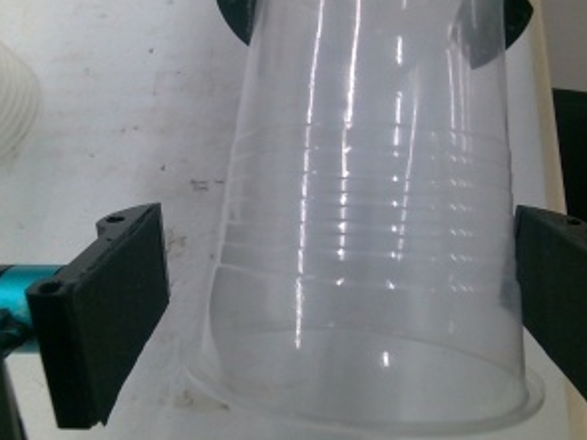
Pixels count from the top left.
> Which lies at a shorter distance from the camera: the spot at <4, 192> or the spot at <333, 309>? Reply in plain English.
The spot at <333, 309> is closest.
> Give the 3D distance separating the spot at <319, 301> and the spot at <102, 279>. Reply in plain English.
Straight line: 1.6 inches.
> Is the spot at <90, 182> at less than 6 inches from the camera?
No
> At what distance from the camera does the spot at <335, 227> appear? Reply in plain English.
It's roughly 3.4 inches from the lens.
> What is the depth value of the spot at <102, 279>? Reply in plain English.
Estimated at 3.0 inches.
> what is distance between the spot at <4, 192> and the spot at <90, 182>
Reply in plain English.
approx 1.7 inches
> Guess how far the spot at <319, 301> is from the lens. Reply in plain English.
It's roughly 3.4 inches from the lens.
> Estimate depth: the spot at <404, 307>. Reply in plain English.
About 3.3 inches.
